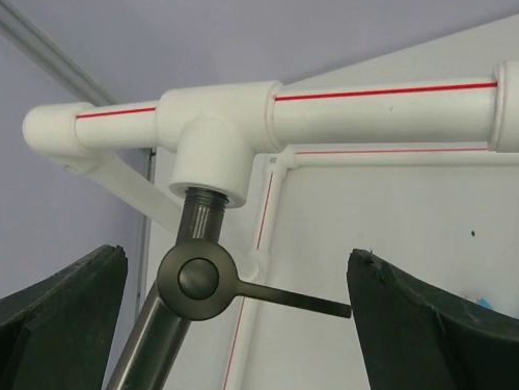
[request] what's the forward distance to the pipe located at column 455, row 111 from the fingertips along the tool axis
Use cm. A rough figure will do.
[reply] 4 centimeters
[request] left or right for the pipe located at column 455, row 111
[reply] right
